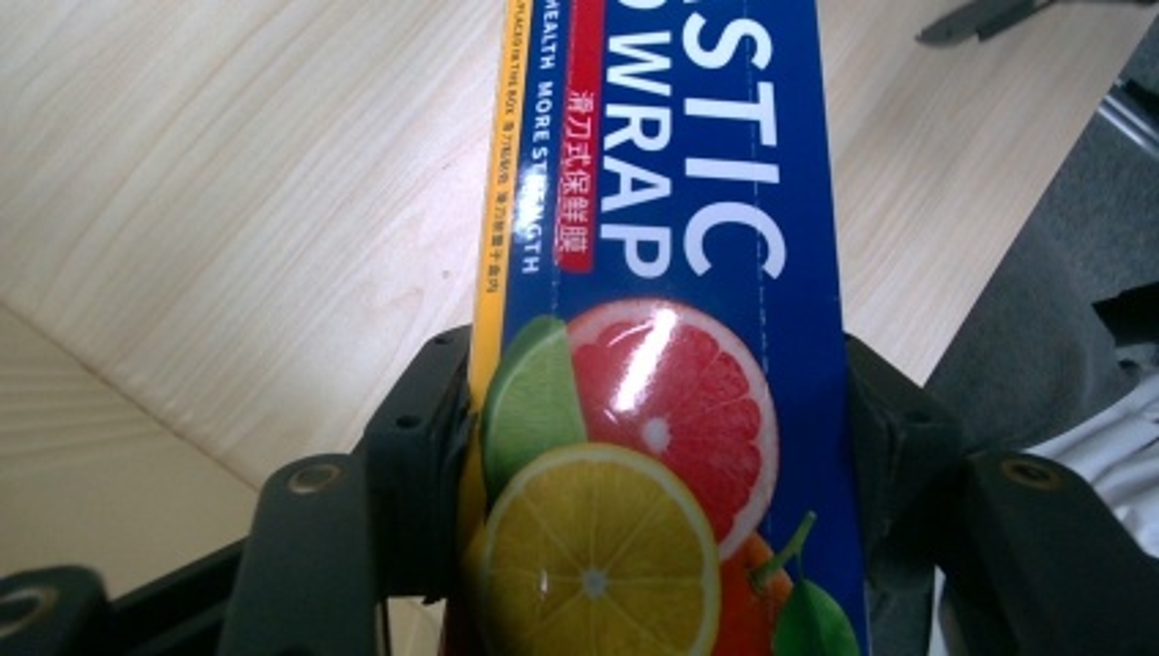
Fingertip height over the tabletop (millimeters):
176
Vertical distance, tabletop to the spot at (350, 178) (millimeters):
0
